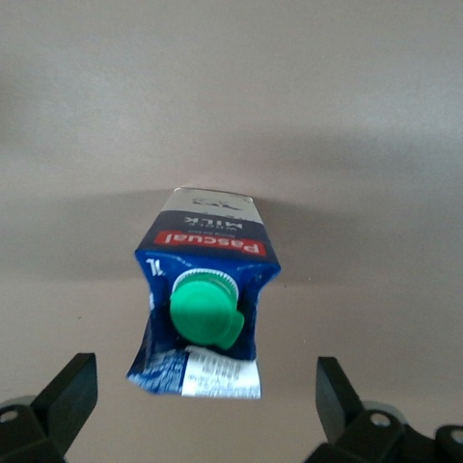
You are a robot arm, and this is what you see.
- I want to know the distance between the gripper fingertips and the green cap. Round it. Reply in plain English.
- The distance from the fingertips to the green cap is 1 inch.
